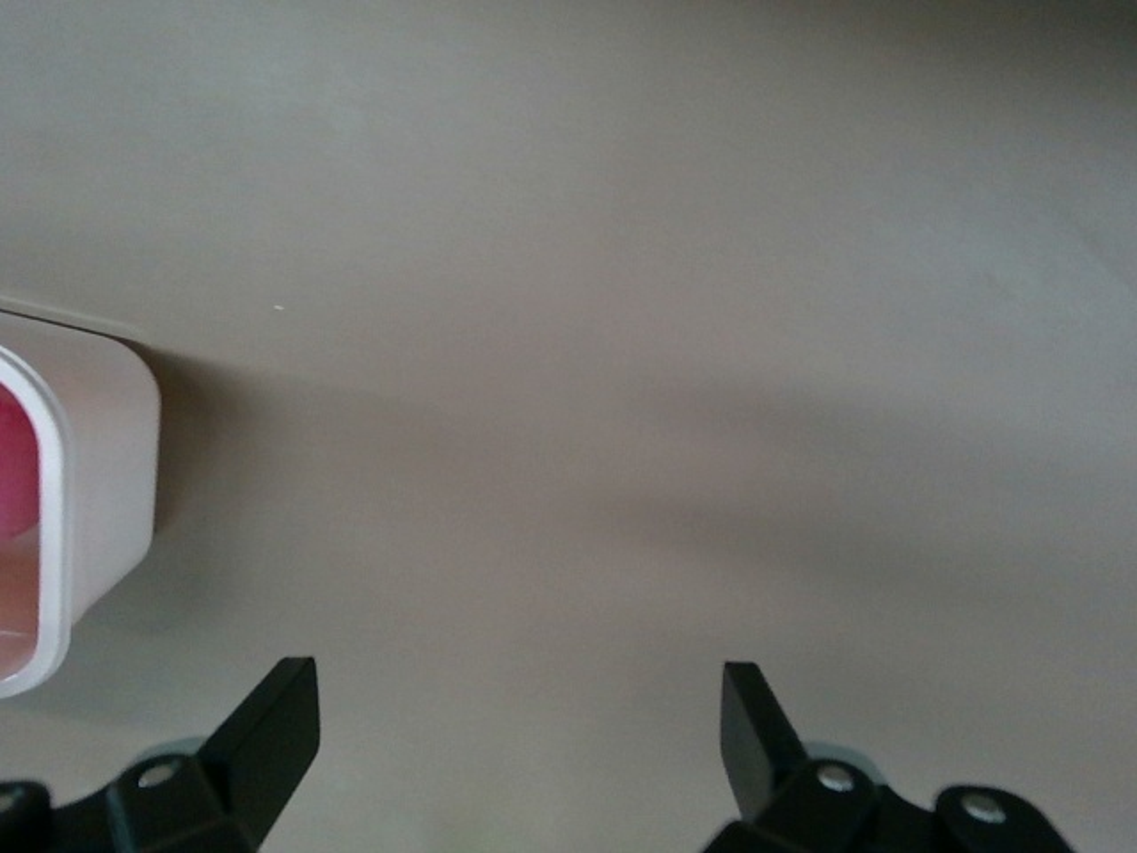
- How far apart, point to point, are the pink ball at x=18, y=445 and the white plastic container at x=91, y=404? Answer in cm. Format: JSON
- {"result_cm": 9.4}
